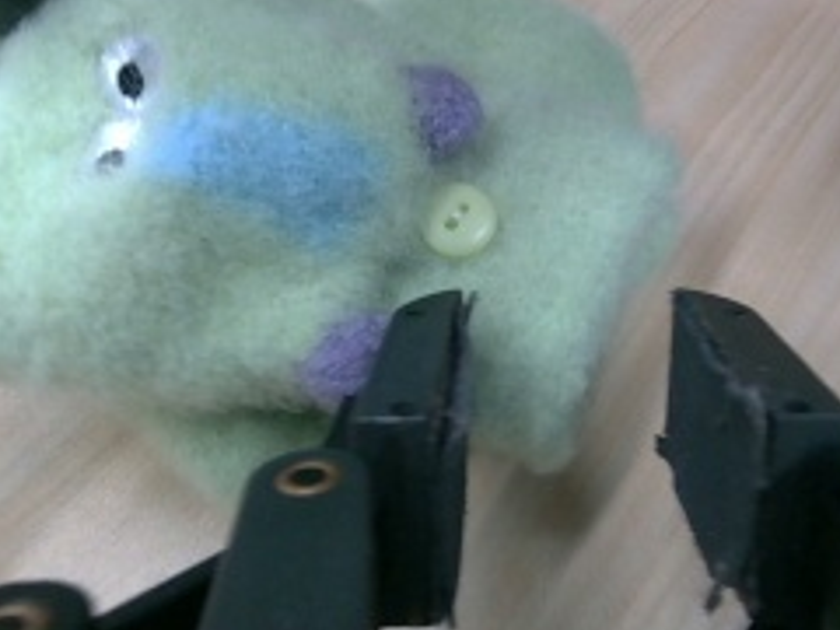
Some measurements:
In a horizontally flipped copy of this photo, is the yellow button seen at <463, 222> to the left or right of the toy seen at <250, 148>?
(A) left
(B) right
=> A
Which side of the yellow button seen at <463, 222> would I tap, right or left as seen in the image, to move it closer to the toy seen at <250, 148>?
(A) right
(B) left
=> A
